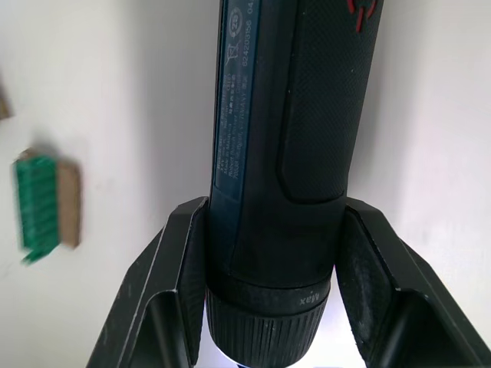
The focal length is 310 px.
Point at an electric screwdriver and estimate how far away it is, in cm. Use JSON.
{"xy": [294, 63], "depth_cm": 6.1}
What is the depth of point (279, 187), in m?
0.069
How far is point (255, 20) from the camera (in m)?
0.060
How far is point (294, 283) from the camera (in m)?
0.077
